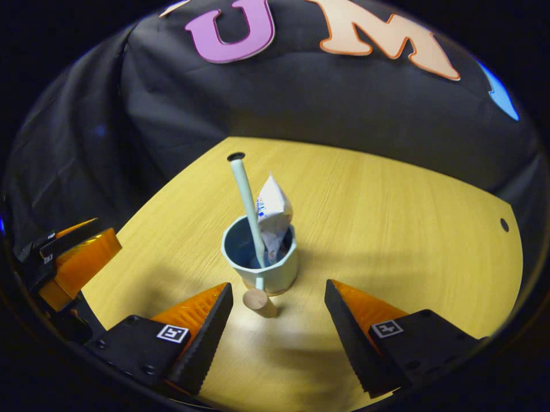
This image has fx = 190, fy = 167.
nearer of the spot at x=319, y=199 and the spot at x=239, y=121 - The spot at x=319, y=199
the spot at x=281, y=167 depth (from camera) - 18.4in
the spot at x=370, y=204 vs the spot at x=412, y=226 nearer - The spot at x=412, y=226
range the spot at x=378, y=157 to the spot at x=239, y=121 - 18.7in
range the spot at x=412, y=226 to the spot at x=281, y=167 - 13.7in
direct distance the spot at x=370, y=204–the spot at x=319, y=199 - 4.3in
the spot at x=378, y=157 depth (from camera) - 18.0in
